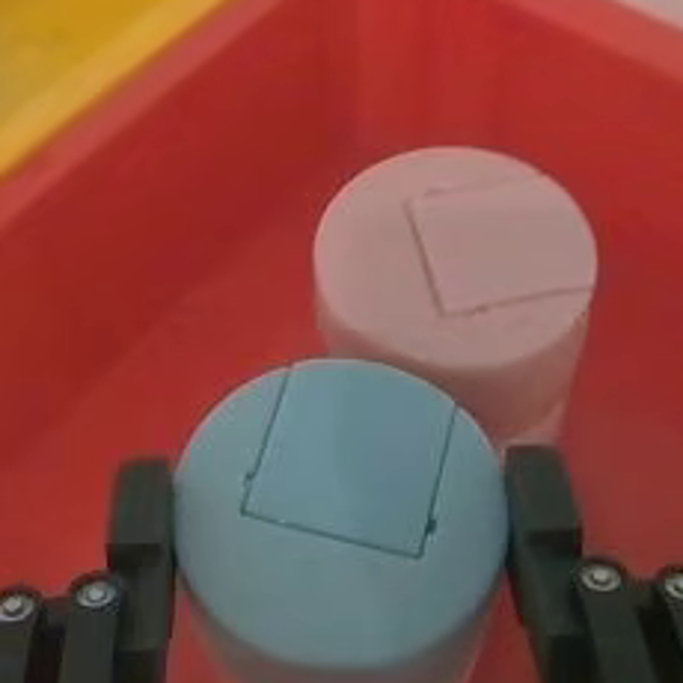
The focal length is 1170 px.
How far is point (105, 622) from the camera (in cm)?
14.5
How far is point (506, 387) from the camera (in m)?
0.197
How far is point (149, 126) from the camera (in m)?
0.265
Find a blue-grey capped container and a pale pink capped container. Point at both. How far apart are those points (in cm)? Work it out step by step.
Blue-grey capped container: pixel (337, 547), depth ≈ 15.9 cm
Pale pink capped container: pixel (455, 289), depth ≈ 20.0 cm
Gap in the image plane ≈ 4.0 cm
Depth gap = 20.0 - 15.9 = 4.1 cm
Straight-line distance = √(gap in the image plane² + depth gap²) = √(4.0² + 4.1²) = 5.7 cm
